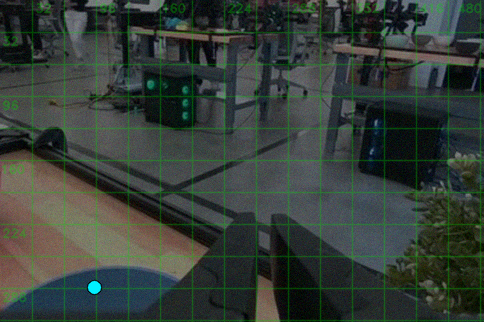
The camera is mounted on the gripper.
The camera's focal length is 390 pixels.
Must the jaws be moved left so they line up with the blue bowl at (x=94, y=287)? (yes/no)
yes
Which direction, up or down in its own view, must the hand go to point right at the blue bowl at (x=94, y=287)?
down
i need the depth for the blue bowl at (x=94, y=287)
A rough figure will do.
30 centimeters
